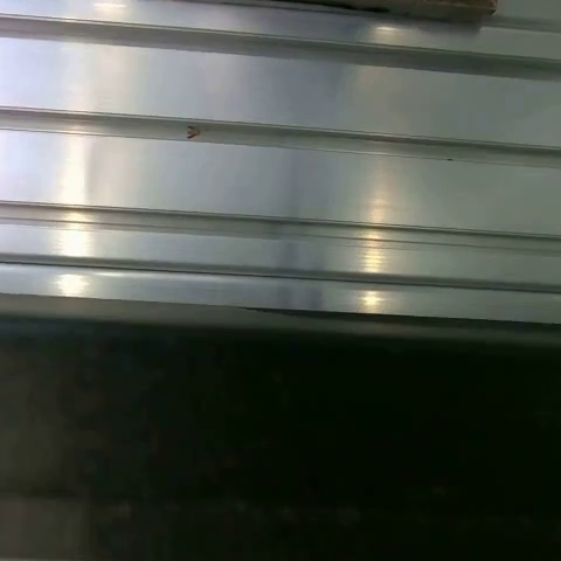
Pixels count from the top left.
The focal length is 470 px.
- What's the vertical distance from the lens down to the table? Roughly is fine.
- It's 20 centimeters up.
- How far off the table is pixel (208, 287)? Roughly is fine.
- It's 0 centimeters up.
